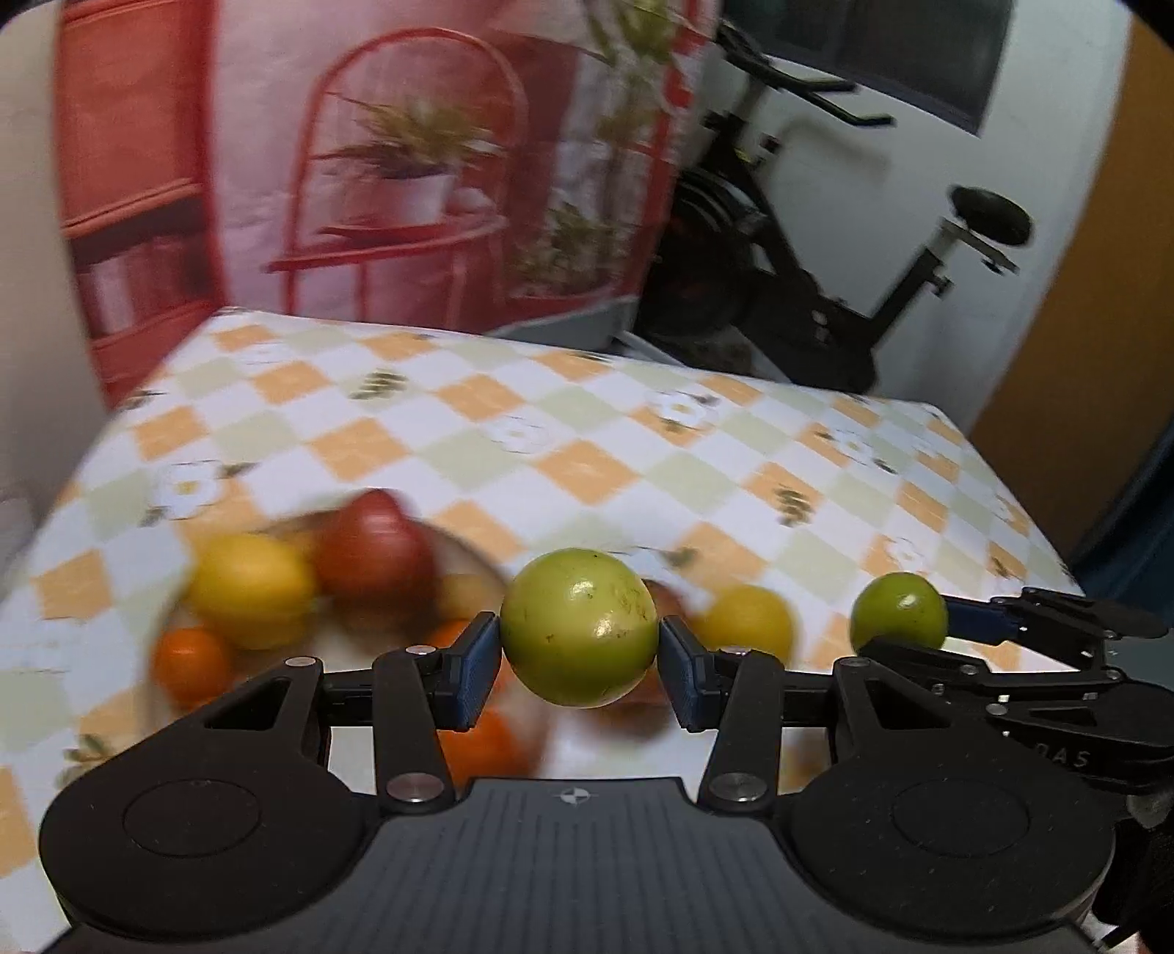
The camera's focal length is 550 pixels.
> Which side should I shove the red apple from, right or left, so it slides out of the frame across the more distant side edge?
Left.
> Which edge of the image, right or left, should be trimmed inward to remove the yellow-green fruit at (579, 636) while keeping the yellow fruit at (249, 586)?
Right.
> If a fog effect that thickens with distance were added to this image, which of the yellow-green fruit at (579, 636) or the red apple would look more washed out?
The red apple.
> Someone told to hand over the right one of the yellow fruit at (249, 586) and the yellow-green fruit at (579, 636), as seen in this photo, gives the yellow fruit at (249, 586). Was that wrong?
Yes.
